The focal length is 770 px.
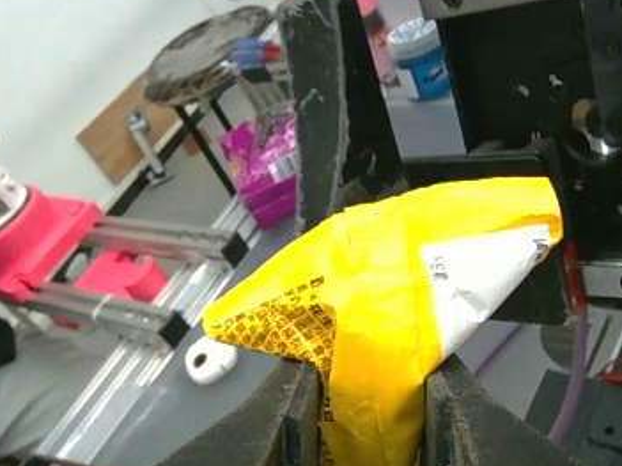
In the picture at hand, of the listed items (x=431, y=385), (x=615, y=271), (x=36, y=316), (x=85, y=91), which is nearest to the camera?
(x=431, y=385)

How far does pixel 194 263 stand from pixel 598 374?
18.92 inches

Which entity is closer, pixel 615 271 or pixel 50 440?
pixel 615 271

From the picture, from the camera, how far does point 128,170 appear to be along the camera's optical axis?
9.733 feet

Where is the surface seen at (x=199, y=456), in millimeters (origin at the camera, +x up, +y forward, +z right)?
(-26, 88, -13)

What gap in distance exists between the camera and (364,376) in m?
0.120

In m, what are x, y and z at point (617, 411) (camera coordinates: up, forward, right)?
(-0.116, 0.479, 0.199)

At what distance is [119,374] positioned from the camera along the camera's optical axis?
2.541 feet

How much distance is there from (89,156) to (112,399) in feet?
7.283

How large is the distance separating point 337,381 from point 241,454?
0.117 feet

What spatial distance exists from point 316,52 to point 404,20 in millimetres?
742

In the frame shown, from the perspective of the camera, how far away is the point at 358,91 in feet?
0.633

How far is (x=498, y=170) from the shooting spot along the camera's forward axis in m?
0.191

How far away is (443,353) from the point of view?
0.398 ft

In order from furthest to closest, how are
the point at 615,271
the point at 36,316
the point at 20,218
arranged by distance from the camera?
the point at 36,316 → the point at 20,218 → the point at 615,271

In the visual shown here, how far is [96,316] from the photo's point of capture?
832 mm

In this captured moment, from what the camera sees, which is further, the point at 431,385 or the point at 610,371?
the point at 610,371

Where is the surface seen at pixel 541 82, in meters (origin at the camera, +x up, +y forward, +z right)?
(0.038, 0.190, 0.058)

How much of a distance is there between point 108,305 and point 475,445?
0.783 meters

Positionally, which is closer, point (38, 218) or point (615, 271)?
point (615, 271)

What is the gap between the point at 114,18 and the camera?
287.7 centimetres

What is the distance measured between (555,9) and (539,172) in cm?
3.8

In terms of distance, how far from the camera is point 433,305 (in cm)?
12.2
